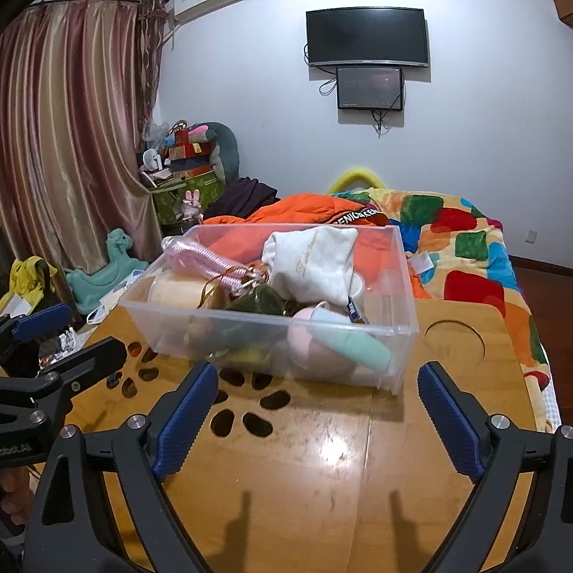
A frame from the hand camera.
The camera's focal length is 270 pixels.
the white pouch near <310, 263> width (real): 91 millimeters
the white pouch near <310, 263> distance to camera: 239 millimeters
